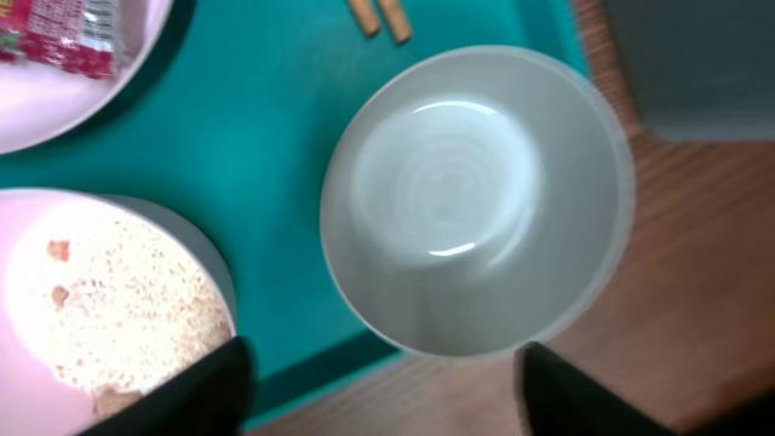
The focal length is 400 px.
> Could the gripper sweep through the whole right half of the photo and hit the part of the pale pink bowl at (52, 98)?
no
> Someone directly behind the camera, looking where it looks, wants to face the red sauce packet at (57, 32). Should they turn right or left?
left
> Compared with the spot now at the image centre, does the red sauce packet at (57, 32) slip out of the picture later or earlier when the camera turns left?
later
